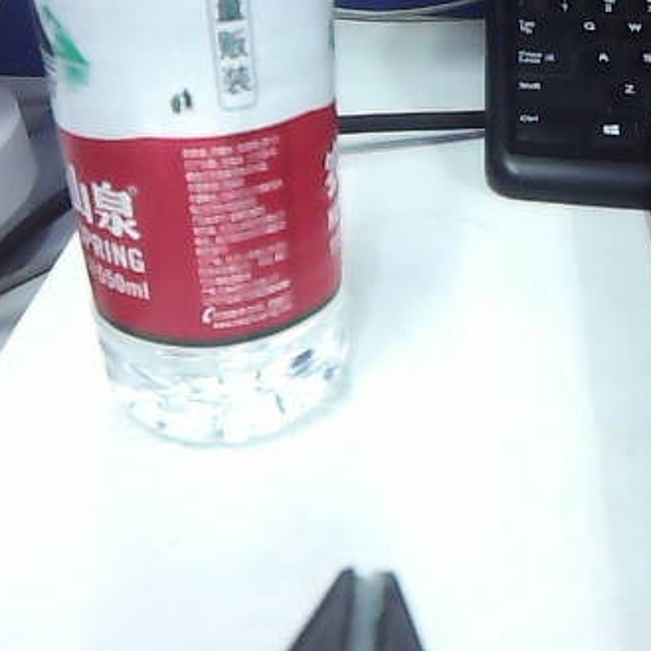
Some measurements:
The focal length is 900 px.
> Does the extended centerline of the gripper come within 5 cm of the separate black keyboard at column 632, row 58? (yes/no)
no
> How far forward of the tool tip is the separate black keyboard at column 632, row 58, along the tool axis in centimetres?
around 29.5 cm
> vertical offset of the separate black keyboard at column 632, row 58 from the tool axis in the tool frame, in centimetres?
4.3 cm down
